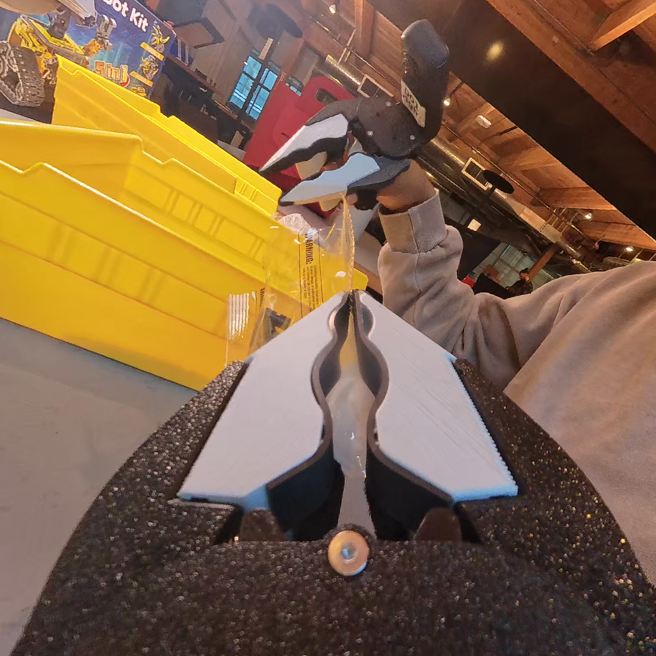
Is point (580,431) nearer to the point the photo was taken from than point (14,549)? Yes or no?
no
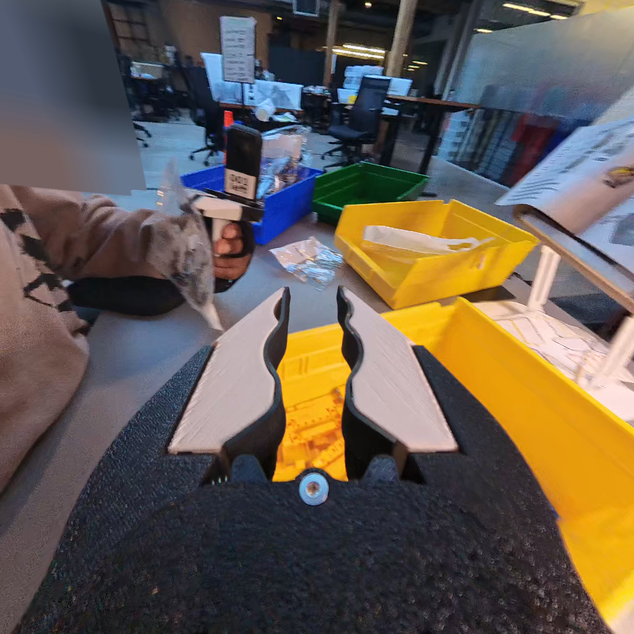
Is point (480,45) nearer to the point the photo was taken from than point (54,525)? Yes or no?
no
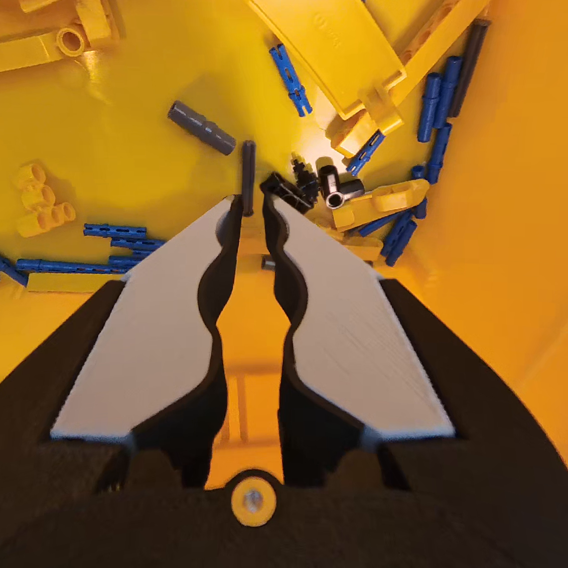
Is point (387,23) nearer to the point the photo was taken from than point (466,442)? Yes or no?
no
